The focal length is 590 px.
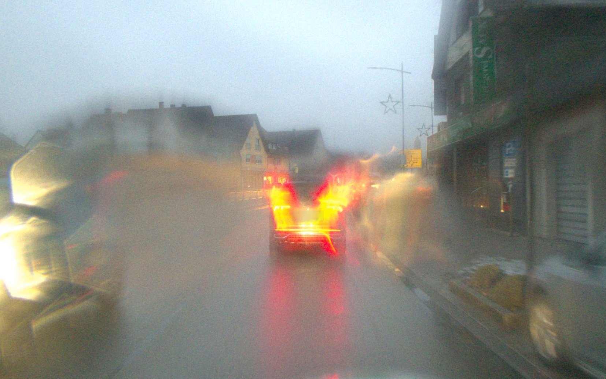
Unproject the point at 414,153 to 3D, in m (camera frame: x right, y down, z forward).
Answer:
(9.32, -2.87, 49.56)

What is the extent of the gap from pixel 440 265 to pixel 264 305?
4.85m

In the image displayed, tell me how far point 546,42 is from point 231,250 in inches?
347

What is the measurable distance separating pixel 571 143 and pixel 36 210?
12.3m

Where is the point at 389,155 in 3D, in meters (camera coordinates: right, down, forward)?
(7.34, -2.74, 49.88)

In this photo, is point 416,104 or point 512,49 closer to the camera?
point 512,49

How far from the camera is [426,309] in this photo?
7.45m

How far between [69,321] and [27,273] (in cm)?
113

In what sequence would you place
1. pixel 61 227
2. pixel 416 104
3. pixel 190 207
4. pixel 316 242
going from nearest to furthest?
1. pixel 61 227
2. pixel 316 242
3. pixel 190 207
4. pixel 416 104

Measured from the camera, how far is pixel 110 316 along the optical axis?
22.5 feet

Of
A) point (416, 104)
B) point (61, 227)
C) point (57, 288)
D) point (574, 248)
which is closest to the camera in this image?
point (574, 248)

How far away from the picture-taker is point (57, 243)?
5.73 metres

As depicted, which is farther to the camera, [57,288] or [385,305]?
[385,305]

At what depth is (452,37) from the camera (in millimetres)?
7095

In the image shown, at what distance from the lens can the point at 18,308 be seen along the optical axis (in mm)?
4956

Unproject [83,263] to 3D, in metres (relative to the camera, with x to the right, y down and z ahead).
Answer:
(-2.31, 0.74, 6.26)

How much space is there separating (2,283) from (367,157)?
45979 mm

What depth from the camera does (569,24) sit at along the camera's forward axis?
7.64 m

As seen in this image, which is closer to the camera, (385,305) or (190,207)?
(385,305)

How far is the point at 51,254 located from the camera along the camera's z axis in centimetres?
553

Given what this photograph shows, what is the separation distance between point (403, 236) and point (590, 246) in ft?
45.8

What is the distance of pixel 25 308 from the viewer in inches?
197

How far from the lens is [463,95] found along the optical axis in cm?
788
